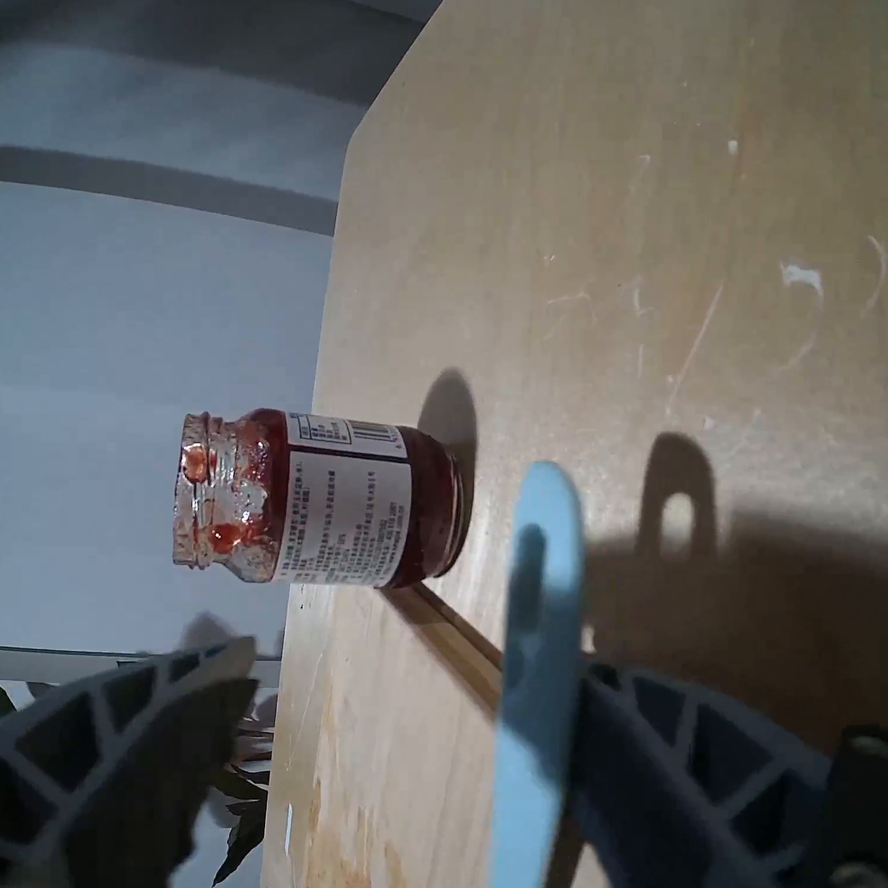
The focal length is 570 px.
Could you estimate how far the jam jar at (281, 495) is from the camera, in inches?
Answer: ~6.5 in.
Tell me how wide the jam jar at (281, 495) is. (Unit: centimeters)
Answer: ~5.3 cm.
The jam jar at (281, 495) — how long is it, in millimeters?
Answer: ~89 mm.
